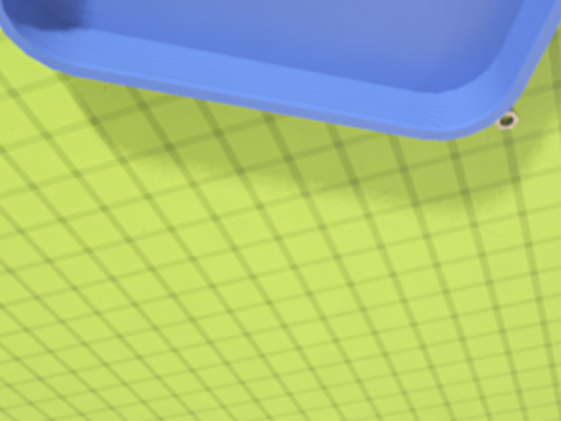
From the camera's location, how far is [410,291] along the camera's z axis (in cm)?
44.0

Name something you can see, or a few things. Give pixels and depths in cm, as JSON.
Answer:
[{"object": "nut", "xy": [508, 121], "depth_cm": 34.6}]

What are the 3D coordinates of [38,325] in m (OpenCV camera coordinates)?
(-0.154, 0.074, 0.473)

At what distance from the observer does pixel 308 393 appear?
1.722ft

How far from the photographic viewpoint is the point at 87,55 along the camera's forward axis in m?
0.305

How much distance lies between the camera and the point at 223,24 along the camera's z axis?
0.315m

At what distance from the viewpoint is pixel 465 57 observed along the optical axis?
0.322m

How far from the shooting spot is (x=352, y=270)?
1.405ft

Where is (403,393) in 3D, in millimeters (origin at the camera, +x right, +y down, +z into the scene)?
(88, 132, 522)

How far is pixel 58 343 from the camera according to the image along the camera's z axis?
0.486 metres

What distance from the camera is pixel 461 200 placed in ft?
1.266
